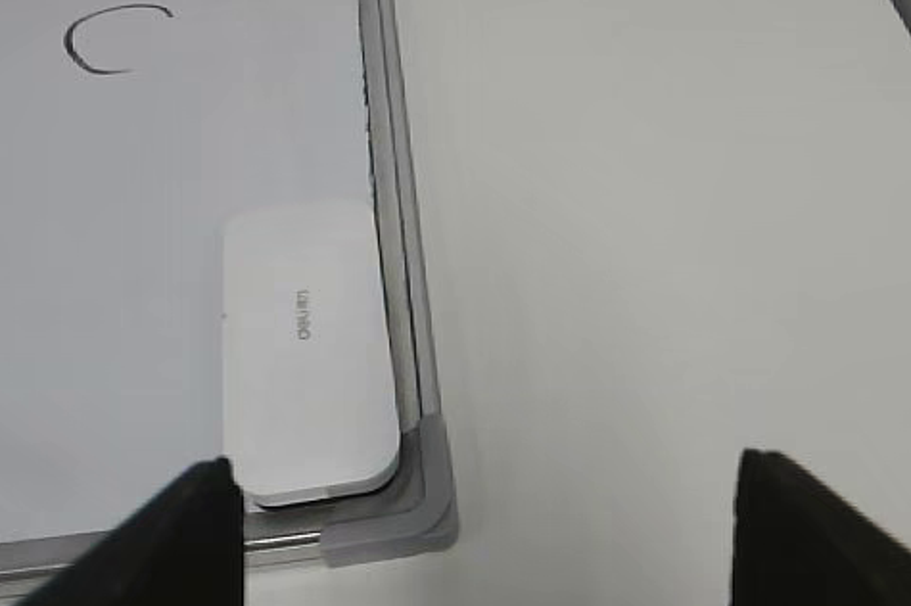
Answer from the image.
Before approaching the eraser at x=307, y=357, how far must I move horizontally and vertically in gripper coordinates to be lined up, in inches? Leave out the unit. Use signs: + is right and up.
-2.5, -3.5

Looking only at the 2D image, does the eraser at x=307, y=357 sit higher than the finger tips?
yes

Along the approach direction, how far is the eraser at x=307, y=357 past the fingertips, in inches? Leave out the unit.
8.9

